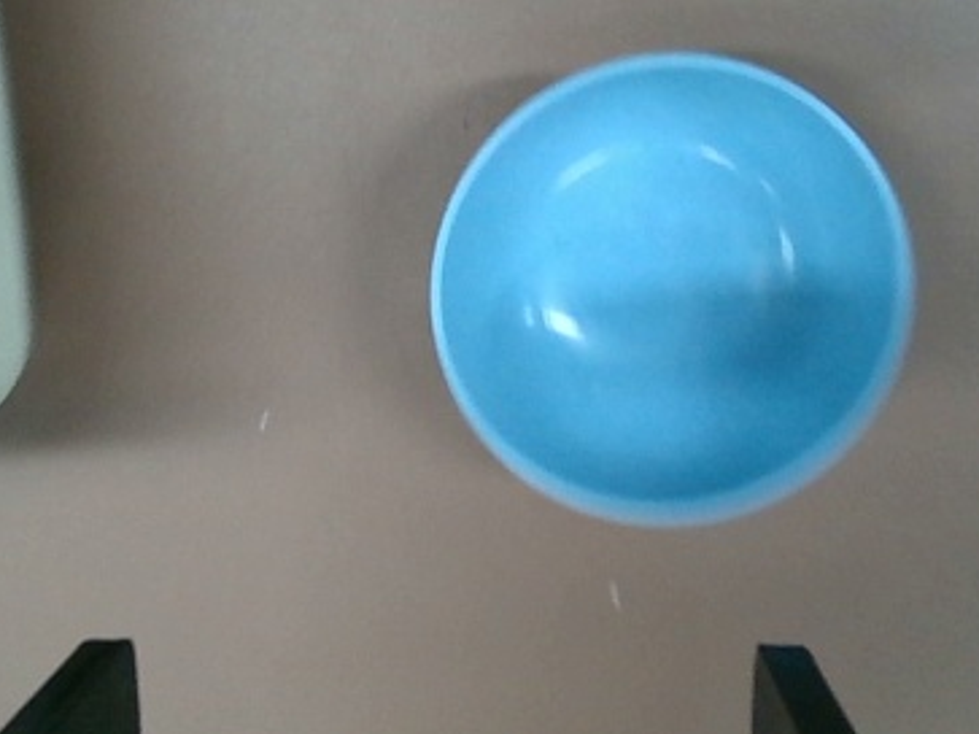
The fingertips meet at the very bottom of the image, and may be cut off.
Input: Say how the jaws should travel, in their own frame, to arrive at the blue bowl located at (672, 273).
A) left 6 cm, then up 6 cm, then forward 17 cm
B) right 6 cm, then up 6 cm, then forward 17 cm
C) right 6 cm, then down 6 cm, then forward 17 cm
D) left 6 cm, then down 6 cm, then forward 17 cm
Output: B
